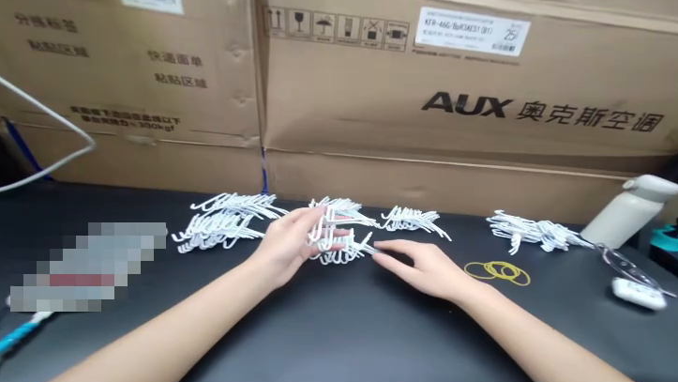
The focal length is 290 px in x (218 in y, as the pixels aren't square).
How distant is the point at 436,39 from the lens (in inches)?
15.79

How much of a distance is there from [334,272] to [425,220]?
0.714 ft

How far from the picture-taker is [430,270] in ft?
1.027

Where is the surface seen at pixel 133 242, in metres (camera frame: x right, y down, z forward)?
(-0.258, 0.090, 0.399)

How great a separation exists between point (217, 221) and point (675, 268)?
0.802 metres

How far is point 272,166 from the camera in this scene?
1.773ft

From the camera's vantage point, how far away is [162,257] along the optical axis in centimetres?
41.4

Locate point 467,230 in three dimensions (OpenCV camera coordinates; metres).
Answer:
(0.231, 0.093, 0.497)

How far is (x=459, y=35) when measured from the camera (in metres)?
0.398

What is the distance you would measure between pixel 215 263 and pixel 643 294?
597 millimetres

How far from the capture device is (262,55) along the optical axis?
0.442 metres

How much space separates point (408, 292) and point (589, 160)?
1.550 feet

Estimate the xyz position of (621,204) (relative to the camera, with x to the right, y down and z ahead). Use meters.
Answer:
(0.486, 0.029, 0.453)

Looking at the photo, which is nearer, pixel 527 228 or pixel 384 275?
pixel 384 275

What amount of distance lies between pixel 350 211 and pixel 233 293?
26.8 centimetres

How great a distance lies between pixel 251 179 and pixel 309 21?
315 millimetres

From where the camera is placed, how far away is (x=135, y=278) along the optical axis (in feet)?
1.293

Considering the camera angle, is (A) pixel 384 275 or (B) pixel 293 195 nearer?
(A) pixel 384 275

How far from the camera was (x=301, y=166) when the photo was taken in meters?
0.537

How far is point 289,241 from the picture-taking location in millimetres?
306
